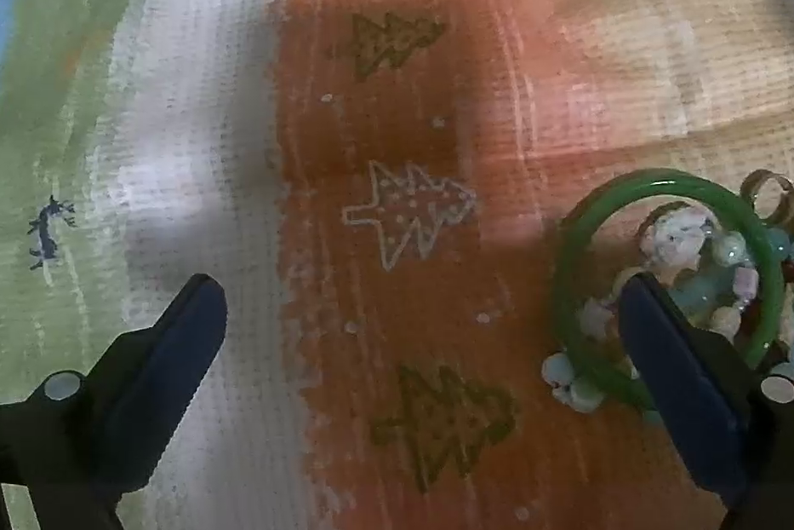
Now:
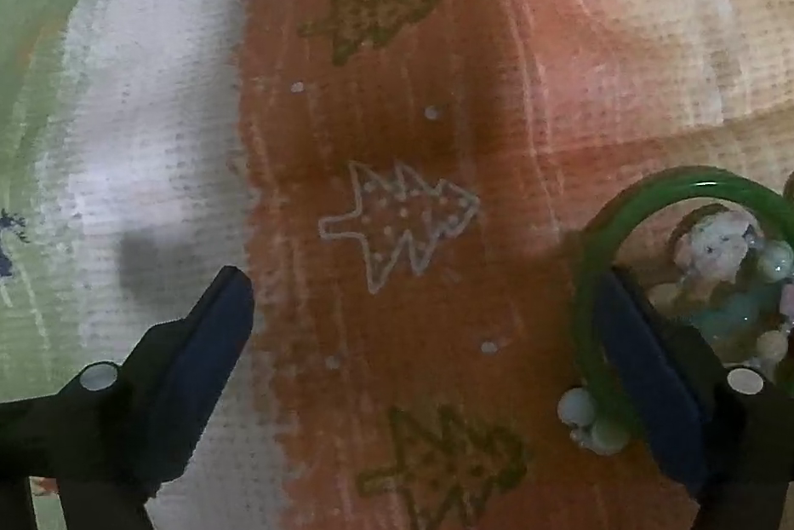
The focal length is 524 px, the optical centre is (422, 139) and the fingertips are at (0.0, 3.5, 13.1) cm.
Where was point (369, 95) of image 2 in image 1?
[386, 107]
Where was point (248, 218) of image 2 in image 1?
[281, 207]
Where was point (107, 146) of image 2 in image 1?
[155, 144]
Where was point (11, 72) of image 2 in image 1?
[56, 78]
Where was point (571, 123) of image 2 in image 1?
[553, 132]
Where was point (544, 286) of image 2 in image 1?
[528, 265]
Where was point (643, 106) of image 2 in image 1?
[616, 119]
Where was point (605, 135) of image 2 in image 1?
[582, 143]
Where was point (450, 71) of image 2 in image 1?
[453, 88]
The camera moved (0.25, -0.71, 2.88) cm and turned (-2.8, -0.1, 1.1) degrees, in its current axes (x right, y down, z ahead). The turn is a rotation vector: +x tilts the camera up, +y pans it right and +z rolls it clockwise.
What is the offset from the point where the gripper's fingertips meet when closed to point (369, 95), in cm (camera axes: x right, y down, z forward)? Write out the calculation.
Same point in image 1: (386, 107)
Lens distortion: small
With the camera's turn undone = (386, 107) rotated by (2.8, 0.1, -1.1) degrees = (386, 82)
Shift in x = 386 - 369 = 17 px
Pixels from centre = 386 - 422 = -36 px
Depth = (focal length · move right - pixels from centre · move ahead) / shift = (524 · 0.25 - (-36) · 2.88) / 17 = (131 - (-103.68)) / 17 = 234.68 / 17 = 13.8 cm
Right of the camera = (x - centre x) · depth / focal length = (369 - 422) · 13.8 / 524 = -1.4 cm
Down from the camera = (y - centre y) · depth / focal length = (95 - 139) · 13.8 / 524 = -1.2 cm
From the fingertips = (right, down, depth) - fingertips = (-1.4, -1.2, 13.8) - (0.0, 3.5, 13.1) = (-1.4, -4.7, 0.7) cm
If I closed now, would that point be between the fingertips? no
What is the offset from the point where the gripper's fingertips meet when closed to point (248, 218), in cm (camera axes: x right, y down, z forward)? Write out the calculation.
Same point in image 1: (281, 207)
Lens distortion: small
With the camera's turn undone = (281, 207) rotated by (2.8, 0.1, -1.1) degrees = (284, 184)
Shift in x = 284 - 248 = 36 px
Pixels from centre = 284 - 422 = -138 px
Depth = (focal length · move right - pixels from centre · move ahead) / shift = (524 · 0.25 - (-138) · 2.88) / 36 = (131 - (-397.44)) / 36 = 528.44 / 36 = 14.7 cm
Right of the camera ≈ -5.1 cm
Down from the camera ≈ 2.3 cm
From the fingertips = (right, down, depth) - fingertips = (-5.1, 2.3, 14.7) - (0.0, 3.5, 13.1) = (-5.1, -1.2, 1.6) cm
If I closed now, would that point be between the fingertips? no
